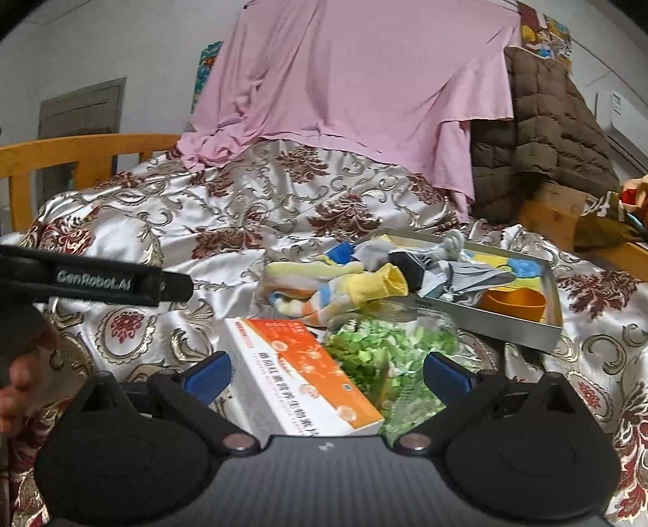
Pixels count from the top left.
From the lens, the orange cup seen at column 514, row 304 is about 33.3cm away.
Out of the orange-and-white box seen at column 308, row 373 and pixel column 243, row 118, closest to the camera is the orange-and-white box seen at column 308, row 373.
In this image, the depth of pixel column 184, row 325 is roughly 24.4cm.
